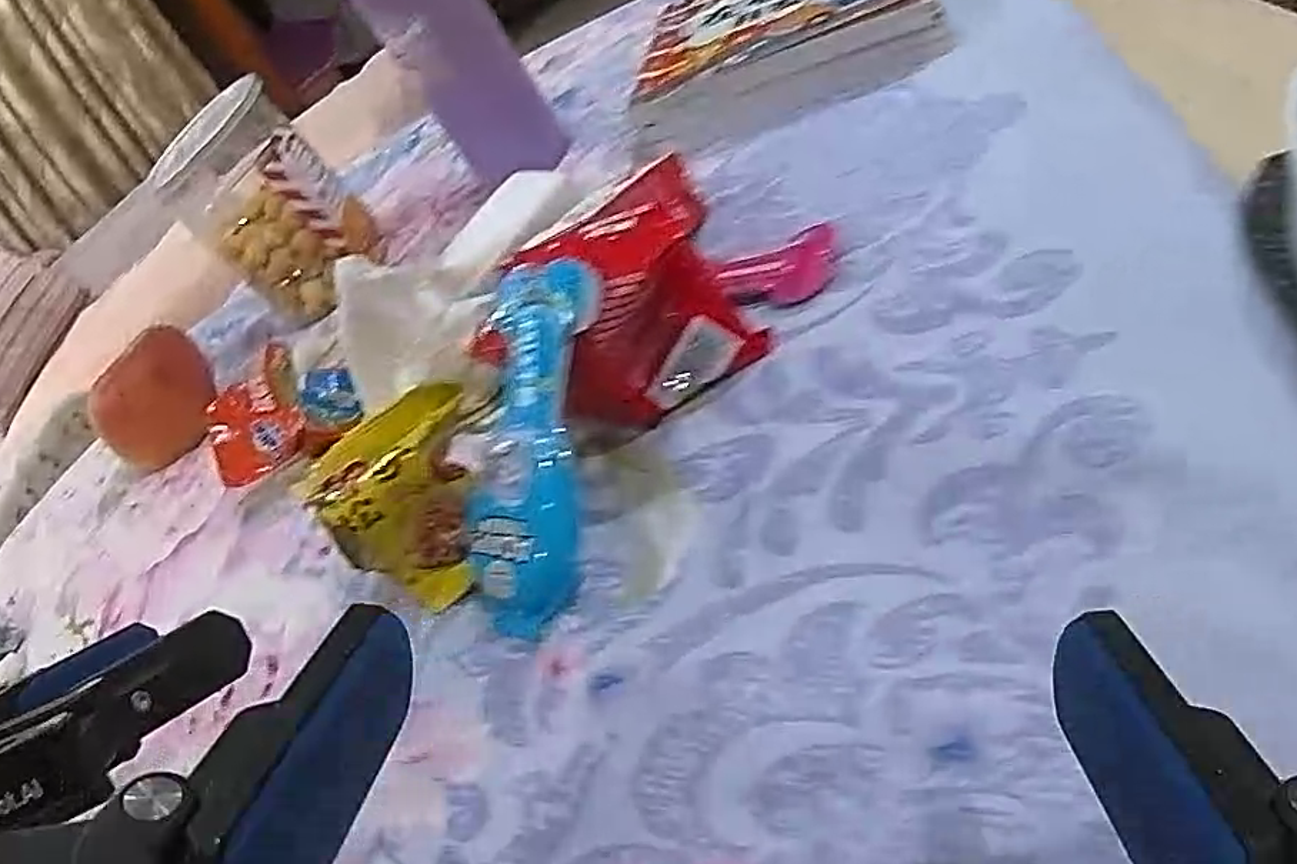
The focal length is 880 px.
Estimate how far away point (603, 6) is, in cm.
307.2
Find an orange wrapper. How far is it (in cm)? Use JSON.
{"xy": [260, 426], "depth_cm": 36.0}
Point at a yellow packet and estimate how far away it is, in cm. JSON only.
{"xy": [400, 487], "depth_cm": 24.6}
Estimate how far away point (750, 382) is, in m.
0.267
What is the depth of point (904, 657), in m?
0.179
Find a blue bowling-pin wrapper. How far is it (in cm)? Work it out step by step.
Location: (530, 449)
Endpoints: (520, 637), (537, 269)
Size in pixels = sqrt((537 - 520)**2 + (637 - 269)**2) = 368 px
True size ~ 10.5 cm
Distance = focal length * true size / size in pixels = 880 * 10.5 / 368 = 25.1 cm
